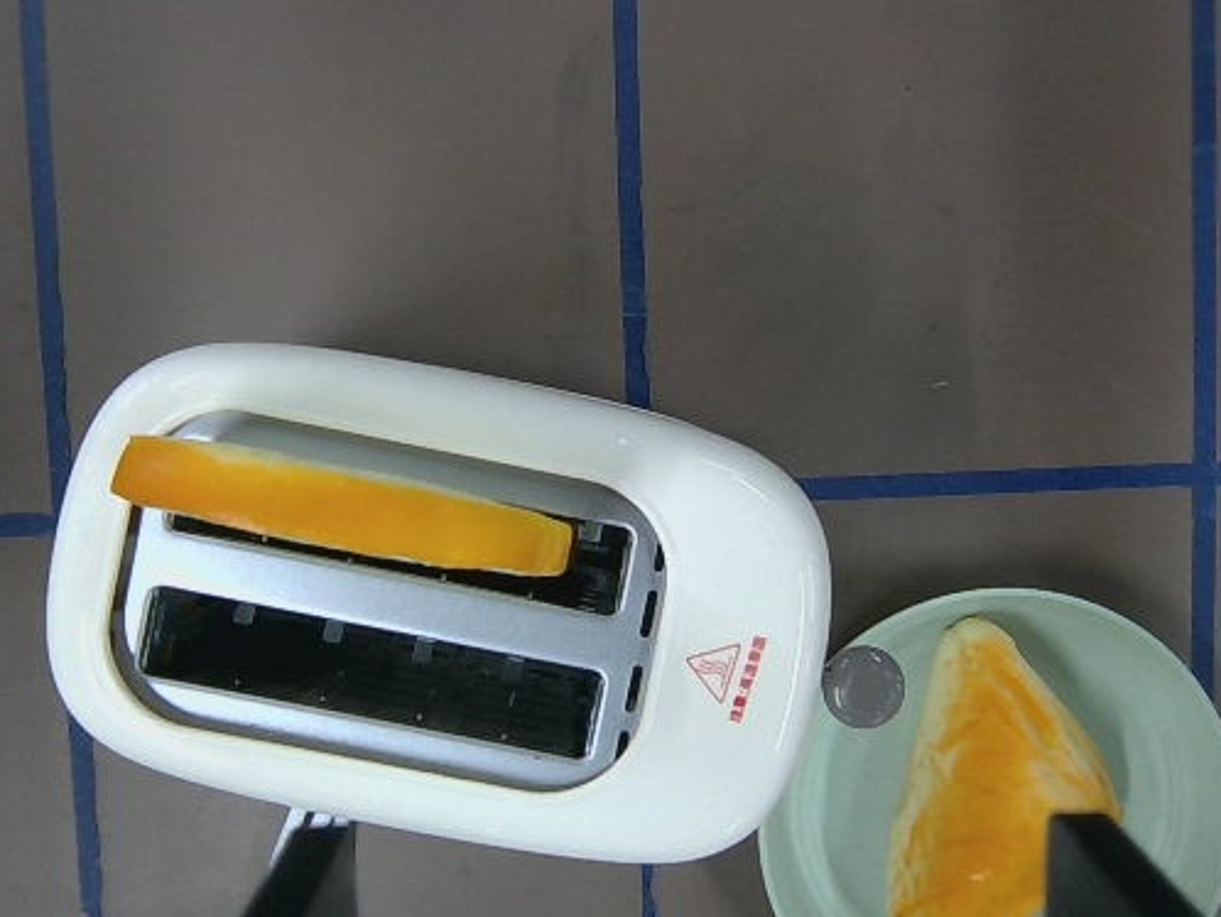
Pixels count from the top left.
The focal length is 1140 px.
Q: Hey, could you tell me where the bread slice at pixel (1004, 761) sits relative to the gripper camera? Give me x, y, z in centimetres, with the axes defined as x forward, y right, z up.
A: [44.3, 15.4, -12.8]
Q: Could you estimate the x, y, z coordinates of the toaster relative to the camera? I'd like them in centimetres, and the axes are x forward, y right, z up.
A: [32.4, 0.2, -7.8]
